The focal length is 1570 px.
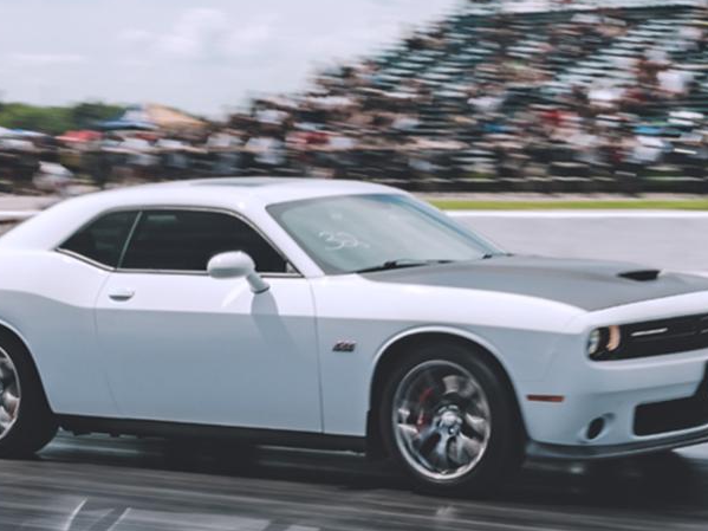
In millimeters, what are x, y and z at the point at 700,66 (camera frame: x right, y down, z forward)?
(6796, -3897, 30812)

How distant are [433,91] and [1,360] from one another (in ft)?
84.4

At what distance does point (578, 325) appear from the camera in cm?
618

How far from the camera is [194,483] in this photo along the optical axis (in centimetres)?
716

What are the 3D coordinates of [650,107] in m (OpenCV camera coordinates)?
(5.51, -2.94, 29.16)

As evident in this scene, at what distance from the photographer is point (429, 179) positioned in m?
30.2

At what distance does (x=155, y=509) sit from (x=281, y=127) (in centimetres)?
2506

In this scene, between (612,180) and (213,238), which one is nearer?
(213,238)

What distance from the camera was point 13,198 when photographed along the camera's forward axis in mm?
35673

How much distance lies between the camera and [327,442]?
6.79 m

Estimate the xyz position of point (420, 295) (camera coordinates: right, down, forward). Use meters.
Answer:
(0.28, 0.12, 6.55)

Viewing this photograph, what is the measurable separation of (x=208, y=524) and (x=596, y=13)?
30.0 meters

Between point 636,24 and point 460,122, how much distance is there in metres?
5.33

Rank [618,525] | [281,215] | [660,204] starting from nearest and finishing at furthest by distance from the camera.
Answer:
1. [618,525]
2. [281,215]
3. [660,204]

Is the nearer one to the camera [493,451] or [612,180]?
[493,451]

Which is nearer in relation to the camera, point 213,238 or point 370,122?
point 213,238

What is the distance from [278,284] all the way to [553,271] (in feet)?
4.00

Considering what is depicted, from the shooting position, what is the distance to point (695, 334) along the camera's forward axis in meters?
6.59

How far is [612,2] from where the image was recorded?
116 ft

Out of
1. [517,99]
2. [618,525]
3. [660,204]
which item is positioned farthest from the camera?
[517,99]

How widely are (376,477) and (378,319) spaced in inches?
36.4

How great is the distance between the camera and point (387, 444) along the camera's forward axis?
6636 millimetres

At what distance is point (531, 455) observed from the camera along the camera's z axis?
6.34 m
